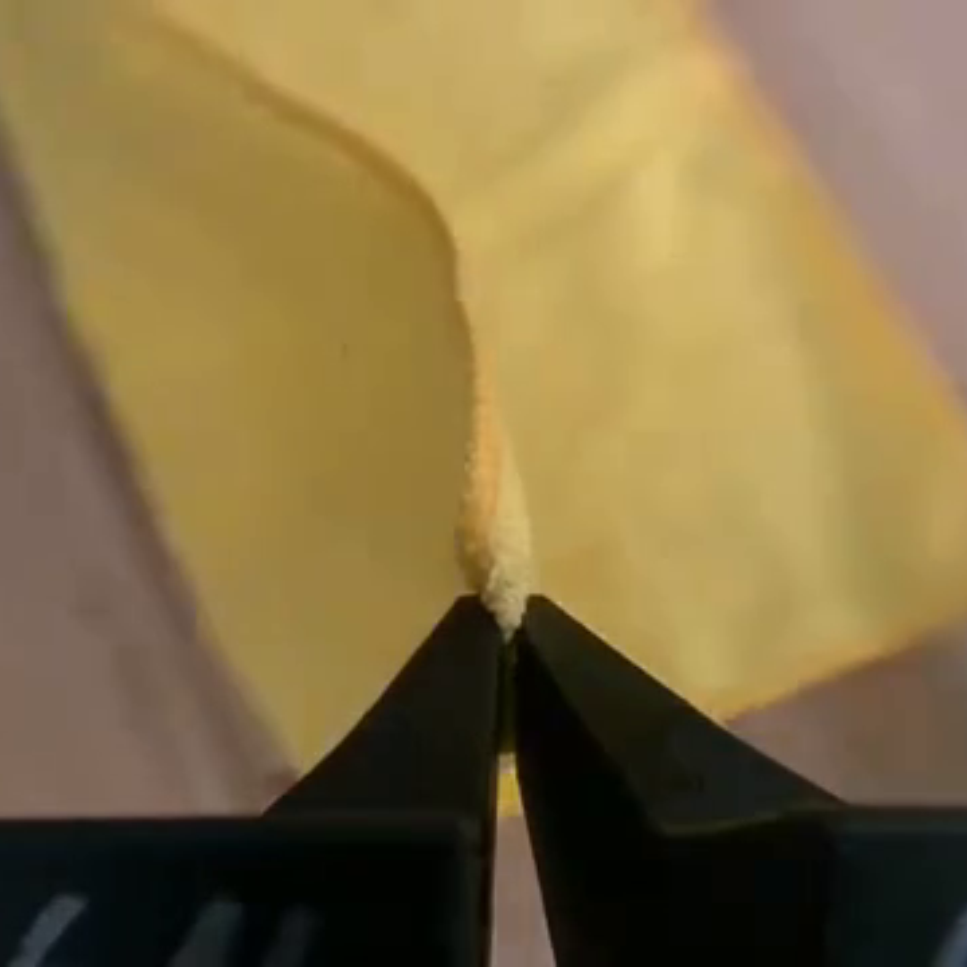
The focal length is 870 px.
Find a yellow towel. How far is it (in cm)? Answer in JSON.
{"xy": [385, 192], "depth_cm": 24.1}
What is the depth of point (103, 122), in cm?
26.0
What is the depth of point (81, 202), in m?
0.26
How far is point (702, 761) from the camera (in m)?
0.07
